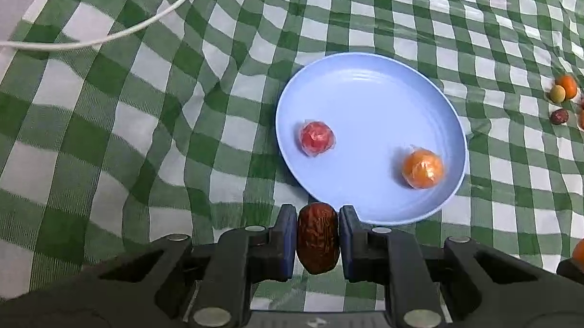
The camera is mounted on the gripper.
Prompt: Cropping slivers off the image's lower edge, which object is lost sooner, the wrapped red fruit at (317, 139) or the dark red date at (319, 237)?
A. the wrapped red fruit
B. the dark red date
Response: B.

Prompt: To grab the wrapped red fruit at (317, 139) from the side while staying clear of the wrapped orange fruit at (423, 168), approach from its left or right side, camera's view?
A. left
B. right
Response: A.

Prompt: If this photo were mirrored by mistake, on which side of the wrapped red fruit at (317, 139) would the wrapped orange fruit at (423, 168) appear, right or left?
A. left
B. right
Response: A.

Prompt: If the wrapped red fruit at (317, 139) were picked up and set down right beside the dark red date at (319, 237), would it have moved mostly away from the camera or toward the camera?
A. away from the camera
B. toward the camera
Response: B.

Prompt: If a grayscale depth render shows close things white and distant things black, which would be whiter, the wrapped orange fruit at (423, 168) or the dark red date at (319, 237)?
A. the dark red date
B. the wrapped orange fruit
Response: A.

